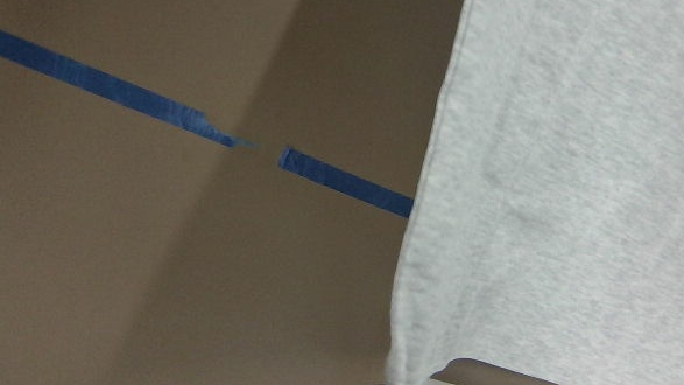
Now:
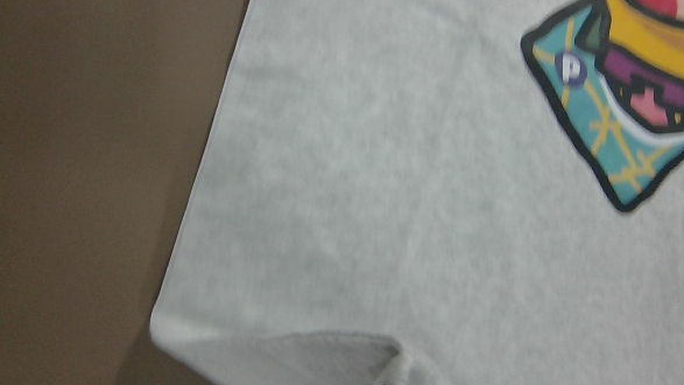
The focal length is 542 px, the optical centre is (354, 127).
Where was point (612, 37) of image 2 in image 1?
out of view
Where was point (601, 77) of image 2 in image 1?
out of view
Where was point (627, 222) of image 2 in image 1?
out of view
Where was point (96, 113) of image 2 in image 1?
out of view
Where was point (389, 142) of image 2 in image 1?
out of view
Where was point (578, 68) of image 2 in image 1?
out of view
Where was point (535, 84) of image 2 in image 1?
out of view
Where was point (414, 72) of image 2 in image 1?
out of view
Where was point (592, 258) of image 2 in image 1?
out of view
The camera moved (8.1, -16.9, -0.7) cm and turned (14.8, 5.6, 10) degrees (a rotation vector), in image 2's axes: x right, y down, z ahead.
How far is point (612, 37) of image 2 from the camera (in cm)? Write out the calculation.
Same point in image 1: out of view, so can't triangulate
Estimated depth ≈ 35.8 cm
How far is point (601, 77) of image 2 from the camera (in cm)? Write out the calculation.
Same point in image 1: out of view, so can't triangulate
Estimated depth ≈ 35.3 cm
